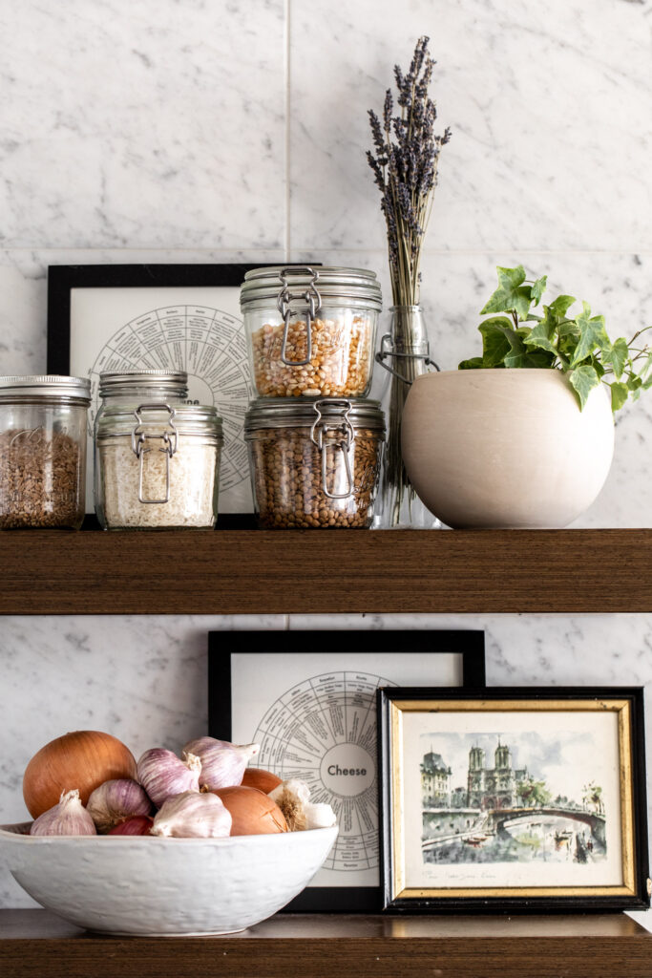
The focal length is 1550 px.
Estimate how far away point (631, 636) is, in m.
1.295
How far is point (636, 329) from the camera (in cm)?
130.4
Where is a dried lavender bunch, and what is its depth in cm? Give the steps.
Location: (408, 170)
Edge pixels: (402, 303), (421, 37)
Apparent span = √((421 − 402)² + (303 − 37)²) = 267 px
Actual span ≈ 21.3 cm
Distance = focal length × actual span / apparent span = 1550 × 21.3 / 267 = 123.7 cm
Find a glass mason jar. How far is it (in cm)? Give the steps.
Location: (134, 396)
Edge pixels: (93, 496), (162, 370)
Apparent span = √((162 − 93)² + (496 − 370)²) = 144 px
Actual span ≈ 11.1 cm
Distance = focal length × actual span / apparent span = 1550 × 11.1 / 144 = 119.5 cm
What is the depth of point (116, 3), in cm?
130.9
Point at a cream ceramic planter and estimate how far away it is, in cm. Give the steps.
Location: (505, 447)
Edge pixels: (402, 435), (611, 457)
Apparent span = √((611 − 402)² + (457 − 435)²) = 210 px
Actual span ≈ 15.5 cm
Distance = focal length × actual span / apparent span = 1550 × 15.5 / 210 = 114.4 cm
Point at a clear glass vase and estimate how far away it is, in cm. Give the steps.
Location: (398, 383)
Edge pixels: (398, 528), (406, 306)
Apparent span = √((406 − 398)² + (528 − 306)²) = 222 px
Actual span ≈ 17.7 cm
Distance = focal length × actual span / apparent span = 1550 × 17.7 / 222 = 123.6 cm
